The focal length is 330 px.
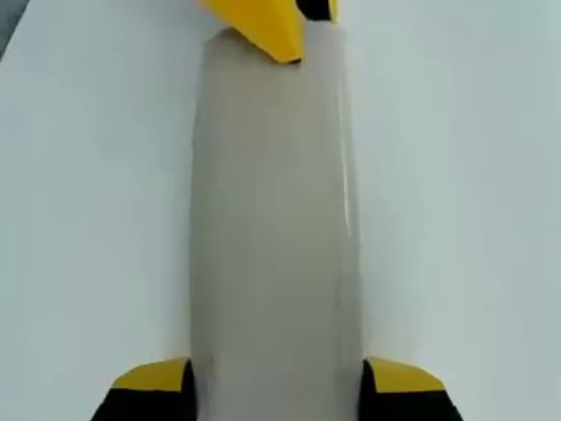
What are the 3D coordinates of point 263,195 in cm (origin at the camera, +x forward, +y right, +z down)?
(10.3, -0.5, -0.5)

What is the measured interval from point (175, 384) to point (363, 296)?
0.080 m

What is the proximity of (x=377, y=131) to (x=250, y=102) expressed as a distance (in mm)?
62

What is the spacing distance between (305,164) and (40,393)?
0.185 m

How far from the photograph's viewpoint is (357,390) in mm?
91

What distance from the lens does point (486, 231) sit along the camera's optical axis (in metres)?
0.130

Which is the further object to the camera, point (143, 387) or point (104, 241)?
point (104, 241)

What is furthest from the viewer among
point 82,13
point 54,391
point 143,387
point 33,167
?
point 82,13

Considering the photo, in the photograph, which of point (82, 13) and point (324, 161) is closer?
point (324, 161)

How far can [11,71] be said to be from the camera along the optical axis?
0.170 meters

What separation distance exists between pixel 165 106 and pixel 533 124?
0.634 feet

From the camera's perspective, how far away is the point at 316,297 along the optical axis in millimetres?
97

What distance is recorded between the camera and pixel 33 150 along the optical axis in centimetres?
15.4

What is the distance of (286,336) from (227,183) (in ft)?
0.168

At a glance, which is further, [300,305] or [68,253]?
[68,253]

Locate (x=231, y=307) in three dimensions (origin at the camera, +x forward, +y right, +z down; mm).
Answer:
(98, -15, 29)

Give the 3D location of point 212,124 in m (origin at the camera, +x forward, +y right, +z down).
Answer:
(0.109, -0.023, -0.029)

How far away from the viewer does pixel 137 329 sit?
13.2 cm

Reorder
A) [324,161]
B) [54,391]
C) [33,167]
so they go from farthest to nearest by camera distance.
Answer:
[33,167] > [54,391] > [324,161]

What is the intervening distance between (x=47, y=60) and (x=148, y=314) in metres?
0.181

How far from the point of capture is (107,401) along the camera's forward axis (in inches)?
2.83

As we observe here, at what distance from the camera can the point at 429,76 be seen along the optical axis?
0.145m

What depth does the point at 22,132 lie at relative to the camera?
0.516ft
